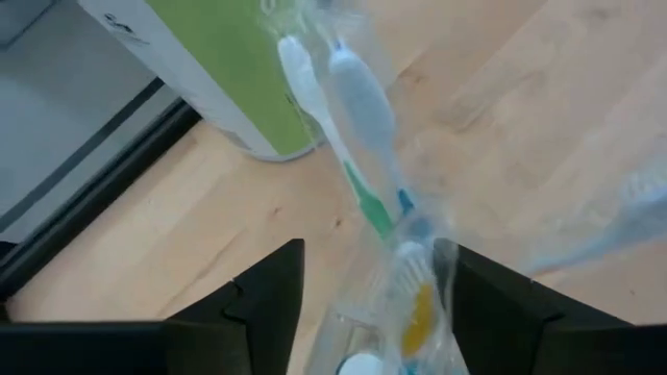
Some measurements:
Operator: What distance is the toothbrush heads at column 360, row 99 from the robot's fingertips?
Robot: 1.9 inches in a straight line.
